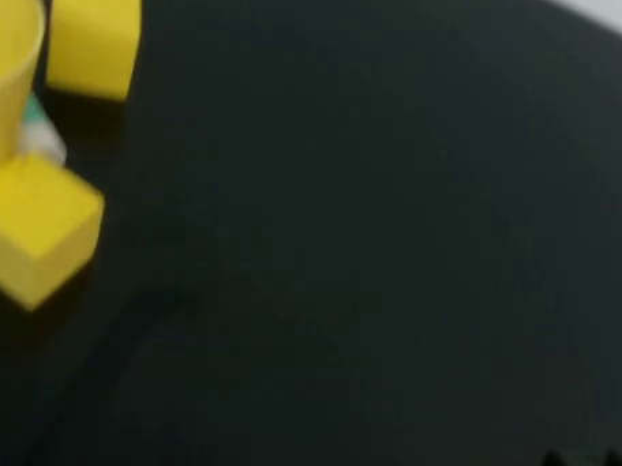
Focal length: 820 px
1. how much deeper in the frame is the surface at (573, 220) than the surface at (351, 319)
Use centimetres. Format: JSON
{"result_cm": 9.3}
2. Find the depth of the surface at (175, 251). Use centimetres. Format: JSON
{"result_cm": 33.0}
3. Give the depth of the surface at (154, 250) relative to the camera. Use centimetres. Format: JSON
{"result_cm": 32.6}
4. How far is the surface at (299, 274) from where the picture was taken, in centimetres? Format: JSON
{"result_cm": 34.6}
5. Report the point-to-point distance between the surface at (66, 48) and the surface at (598, 386). Use centimetres. Format: JSON
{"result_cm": 27.3}
6. The surface at (66, 48) is how far from the camera, in centimetres? Format: JSON
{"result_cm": 35.0}
7. What's the distance to the surface at (598, 386) from the camera position, in centimetres? Format: JSON
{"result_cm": 37.0}
8. Find the real distance, not the image one, between the surface at (351, 319) and the surface at (154, 250). Use centimetres. Format: JSON
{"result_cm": 8.6}
